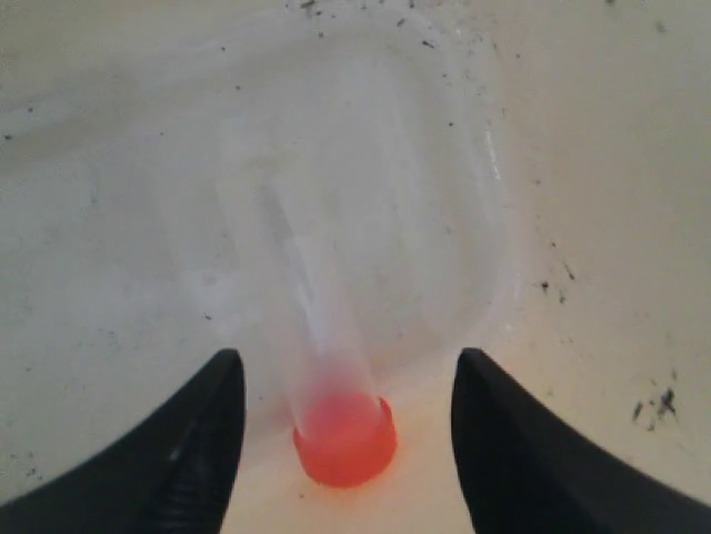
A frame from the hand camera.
the tube seen at 332,378 camera range: 19 cm
depth at the point at 421,255: 19 cm
measured depth of the point at 250,217: 17 cm
measured depth of the point at 353,512: 18 cm
